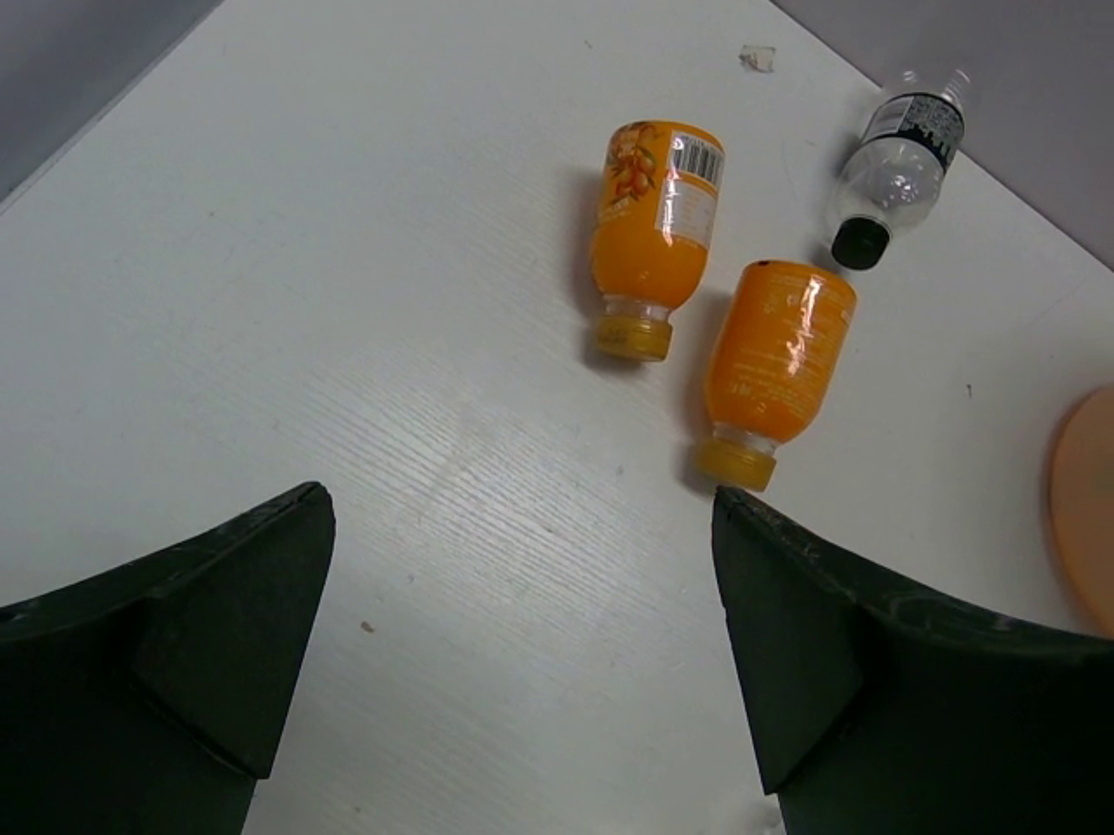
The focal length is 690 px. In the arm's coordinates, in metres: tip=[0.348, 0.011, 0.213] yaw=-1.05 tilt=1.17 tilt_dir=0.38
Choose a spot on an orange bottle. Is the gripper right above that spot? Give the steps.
Orange bottle: pixel (655, 218)
Where the gripper would land: (408, 559)
Error right in the image ≈ 0.104 m
Error up in the image ≈ 0.165 m
Image right, in the arm's axes = (cos(yaw), sin(yaw)) = (cos(-1.05), sin(-1.05)) = (0.498, -0.867)
Image up, in the arm's axes = (-sin(yaw), cos(yaw)) = (0.867, 0.498)
Move = error right × image right + error up × image up = 0.104 × (0.498, -0.867) + 0.165 × (0.867, 0.498) = (0.195, -0.008) m
New position = tip + move = (0.348, 0.011) + (0.195, -0.008) = (0.543, 0.003) m
Distance to move = √(0.195² + (-0.008)²) = 0.195 m
Lined up (within 0.02 m)? 0.195 ≥ 0.02, so no
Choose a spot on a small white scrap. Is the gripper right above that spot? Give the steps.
Small white scrap: pixel (756, 60)
Where the gripper would land: (408, 559)
Error right in the image ≈ 0.212 m
Error up in the image ≈ 0.338 m
Image right, in the arm's axes = (cos(yaw), sin(yaw)) = (cos(-1.05), sin(-1.05)) = (0.498, -0.867)
Image up, in the arm's axes = (-sin(yaw), cos(yaw)) = (0.867, 0.498)
Move = error right × image right + error up × image up = 0.212 × (0.498, -0.867) + 0.338 × (0.867, 0.498) = (0.399, -0.015) m
New position = tip + move = (0.348, 0.011) + (0.399, -0.015) = (0.747, -0.004) m
Distance to move = √(0.399² + (-0.015)²) = 0.399 m
Lined up (within 0.02 m)? 0.399 ≥ 0.02, so no
